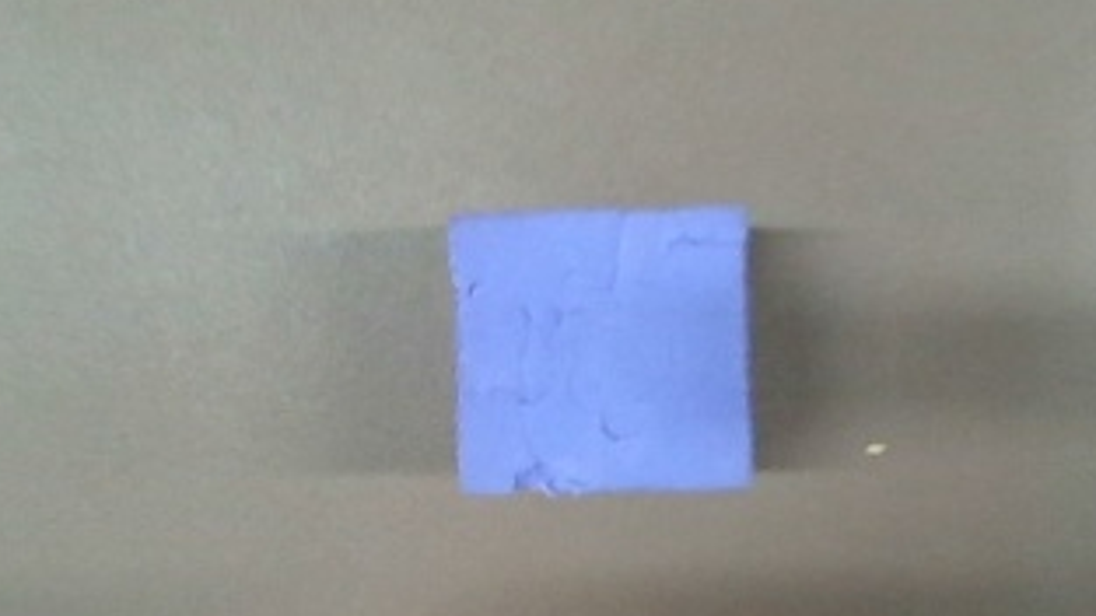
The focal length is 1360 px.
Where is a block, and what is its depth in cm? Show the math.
Location: (597, 316)
Edge pixels: (459, 356), (746, 348)
Apparent size = √((746 − 459)² + (356 − 348)²) = 287 px
Real size ≈ 6.0 cm
Distance from the camera = focal length × real size ÷ apparent size = 1360 × 6.0 ÷ 287 = 28.4 cm
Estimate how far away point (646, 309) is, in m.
0.283
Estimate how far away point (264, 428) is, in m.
0.339
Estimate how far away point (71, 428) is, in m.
0.337
